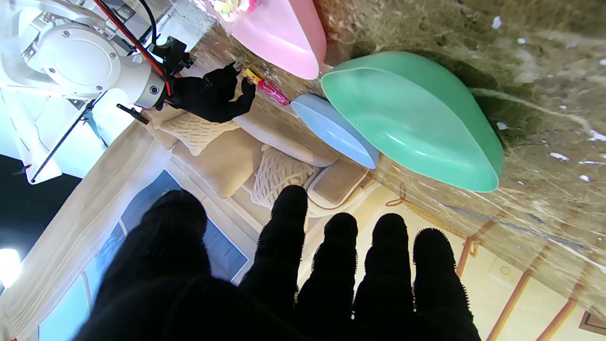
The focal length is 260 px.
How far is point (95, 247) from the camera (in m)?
0.826
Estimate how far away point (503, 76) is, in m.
0.119
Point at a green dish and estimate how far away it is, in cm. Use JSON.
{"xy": [409, 105], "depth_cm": 19.1}
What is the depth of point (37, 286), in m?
0.822
